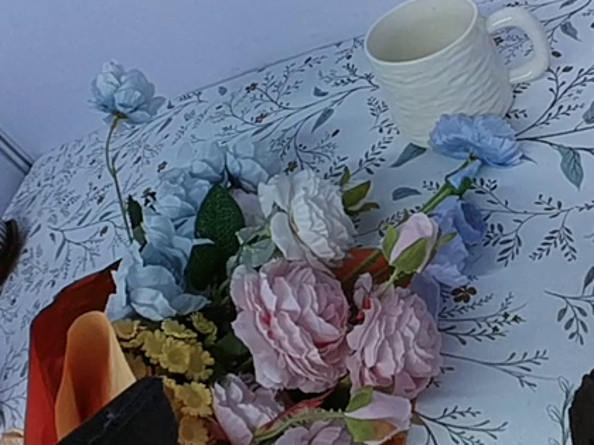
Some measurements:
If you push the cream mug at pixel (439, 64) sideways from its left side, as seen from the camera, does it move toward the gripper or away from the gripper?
away from the gripper
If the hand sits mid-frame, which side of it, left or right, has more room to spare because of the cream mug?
left
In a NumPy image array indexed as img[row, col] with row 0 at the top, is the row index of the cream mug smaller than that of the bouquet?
yes
